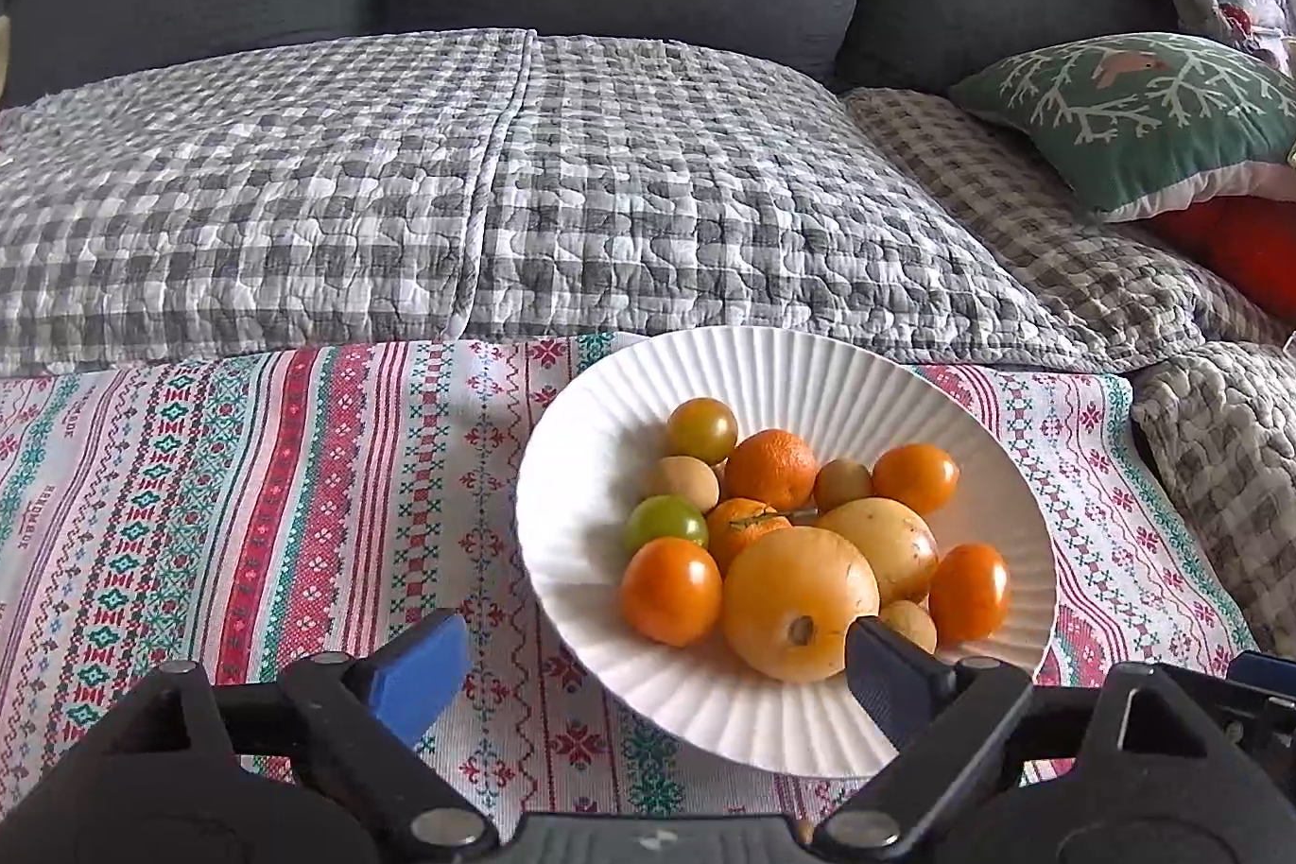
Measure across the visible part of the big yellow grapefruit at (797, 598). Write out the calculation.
Real size: about 5.1 cm
Edges: (753, 670), (837, 534)
Apparent size = sqrt((837 - 753)^2 + (670 - 534)^2) = 160 px
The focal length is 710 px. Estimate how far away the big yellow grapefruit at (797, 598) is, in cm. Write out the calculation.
Distance = focal length * real size / apparent size = 710 * 5.1 / 160 = 22.6 cm
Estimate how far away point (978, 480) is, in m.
0.285
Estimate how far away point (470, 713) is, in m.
0.216
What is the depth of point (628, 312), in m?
0.359
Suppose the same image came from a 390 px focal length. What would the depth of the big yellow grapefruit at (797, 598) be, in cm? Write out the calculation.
Distance = focal length * real size / apparent size = 390 * 5.1 / 160 = 12.4 cm
